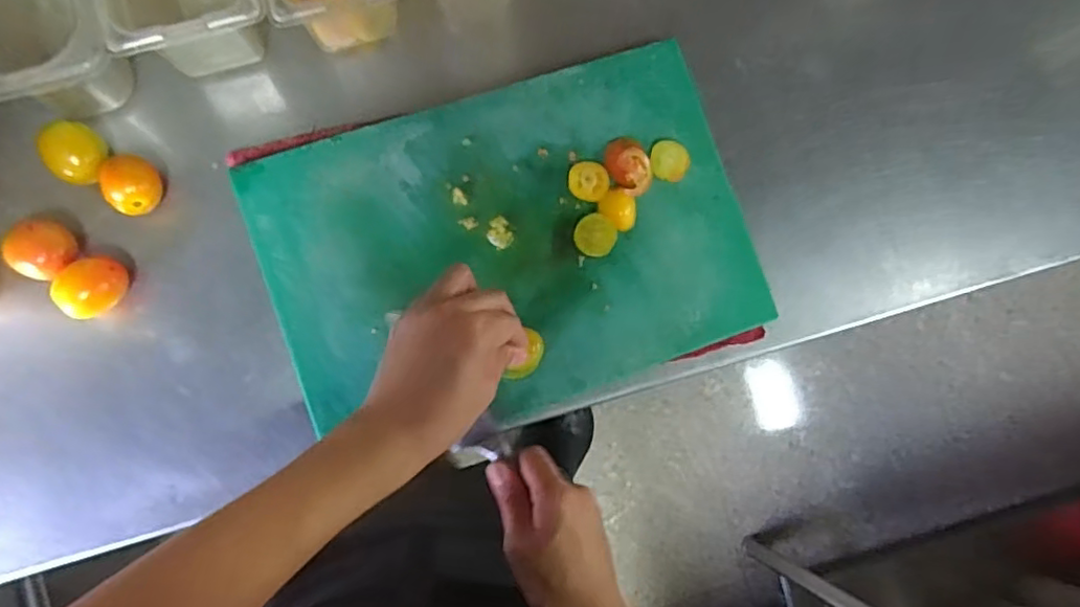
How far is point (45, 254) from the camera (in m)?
0.454
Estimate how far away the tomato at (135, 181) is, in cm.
48.8
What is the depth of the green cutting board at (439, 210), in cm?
52.1
